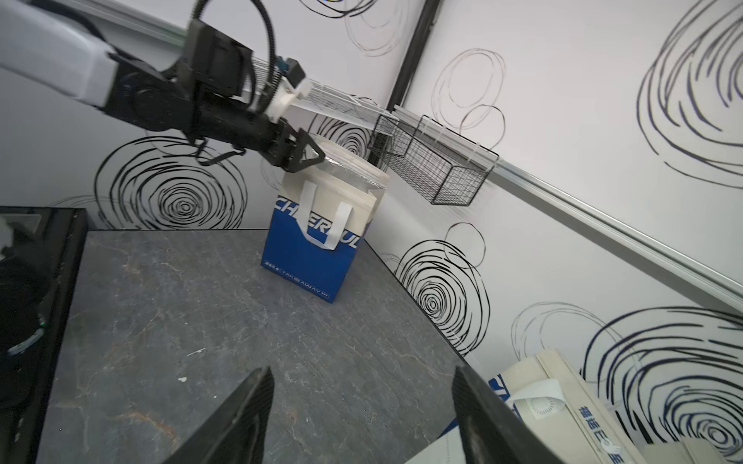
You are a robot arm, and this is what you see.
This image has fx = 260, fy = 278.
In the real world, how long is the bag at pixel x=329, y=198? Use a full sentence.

The estimate for the length of the bag at pixel x=329, y=198 is 31.3 cm.

